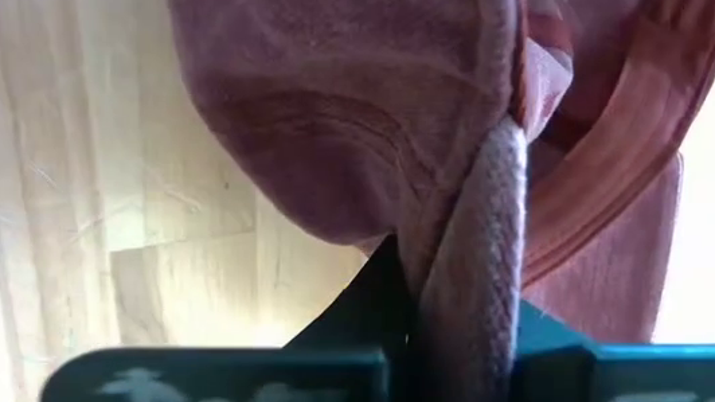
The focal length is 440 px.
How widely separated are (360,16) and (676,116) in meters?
0.133

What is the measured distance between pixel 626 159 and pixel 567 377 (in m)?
0.142

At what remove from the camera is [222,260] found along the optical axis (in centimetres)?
15.0

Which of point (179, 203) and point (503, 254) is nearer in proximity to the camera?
point (503, 254)

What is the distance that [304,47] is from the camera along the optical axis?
10.3 cm

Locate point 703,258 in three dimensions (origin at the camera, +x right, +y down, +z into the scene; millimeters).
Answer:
(279, 47, 337)

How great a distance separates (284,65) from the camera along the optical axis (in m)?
0.107

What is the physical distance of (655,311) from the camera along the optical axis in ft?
0.527

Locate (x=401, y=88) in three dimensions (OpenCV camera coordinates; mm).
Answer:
(9, -23, 90)

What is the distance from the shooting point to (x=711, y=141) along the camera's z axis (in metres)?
0.286

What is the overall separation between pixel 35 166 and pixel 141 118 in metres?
0.028

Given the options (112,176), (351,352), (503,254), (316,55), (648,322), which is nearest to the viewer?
(351,352)

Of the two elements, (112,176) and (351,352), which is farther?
(112,176)

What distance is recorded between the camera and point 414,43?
86 mm

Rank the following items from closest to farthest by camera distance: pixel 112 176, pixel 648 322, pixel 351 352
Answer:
pixel 351 352
pixel 112 176
pixel 648 322

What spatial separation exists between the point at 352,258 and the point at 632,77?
13.0 centimetres

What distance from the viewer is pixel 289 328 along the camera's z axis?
0.564 ft

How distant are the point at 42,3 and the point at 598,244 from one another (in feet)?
0.602

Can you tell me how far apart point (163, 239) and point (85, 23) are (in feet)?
0.209

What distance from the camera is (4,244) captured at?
120 mm

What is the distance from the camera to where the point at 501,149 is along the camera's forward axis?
69 mm

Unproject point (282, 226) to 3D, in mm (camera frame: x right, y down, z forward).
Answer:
(-26, 9, 156)

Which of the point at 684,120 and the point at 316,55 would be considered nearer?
the point at 316,55
